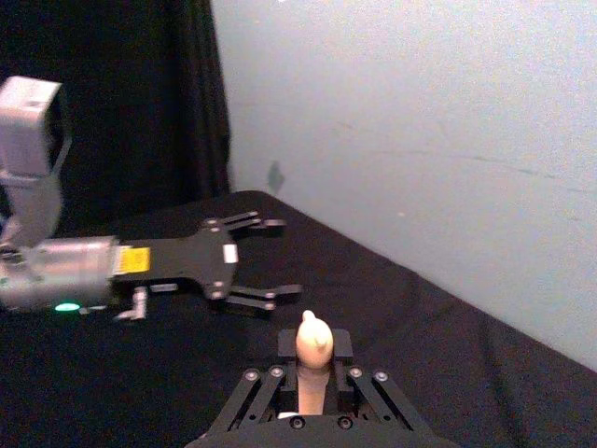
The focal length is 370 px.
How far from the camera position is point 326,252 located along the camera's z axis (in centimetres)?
57.5

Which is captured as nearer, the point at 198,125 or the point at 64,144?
the point at 64,144

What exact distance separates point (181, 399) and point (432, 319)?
0.280 meters

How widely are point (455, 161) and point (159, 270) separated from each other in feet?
1.112

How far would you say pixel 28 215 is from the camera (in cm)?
22.8

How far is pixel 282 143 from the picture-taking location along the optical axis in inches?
28.40

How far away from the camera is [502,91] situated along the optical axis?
36.1 cm

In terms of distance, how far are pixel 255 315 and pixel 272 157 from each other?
51.5 cm

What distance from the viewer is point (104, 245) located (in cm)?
28.5

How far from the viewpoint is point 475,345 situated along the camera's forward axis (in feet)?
1.252

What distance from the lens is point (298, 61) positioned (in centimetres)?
60.9

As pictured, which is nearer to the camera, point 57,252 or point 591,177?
point 57,252

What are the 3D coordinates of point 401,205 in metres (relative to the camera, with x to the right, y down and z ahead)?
(0.145, -0.026, 0.508)

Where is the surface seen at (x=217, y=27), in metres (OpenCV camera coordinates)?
(-0.174, -0.435, 0.805)

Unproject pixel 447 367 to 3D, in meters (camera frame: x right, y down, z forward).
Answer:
(0.148, 0.140, 0.357)

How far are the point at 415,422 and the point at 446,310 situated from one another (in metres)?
0.358

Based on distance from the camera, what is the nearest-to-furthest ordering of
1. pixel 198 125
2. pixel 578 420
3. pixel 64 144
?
1. pixel 64 144
2. pixel 578 420
3. pixel 198 125

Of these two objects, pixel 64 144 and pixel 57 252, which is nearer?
pixel 64 144

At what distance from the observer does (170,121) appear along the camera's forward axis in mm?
862

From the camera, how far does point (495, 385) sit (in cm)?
33.7

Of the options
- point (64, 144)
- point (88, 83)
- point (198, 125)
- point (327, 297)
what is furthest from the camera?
point (198, 125)

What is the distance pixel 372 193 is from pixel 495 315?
0.229 m

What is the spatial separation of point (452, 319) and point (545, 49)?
285mm
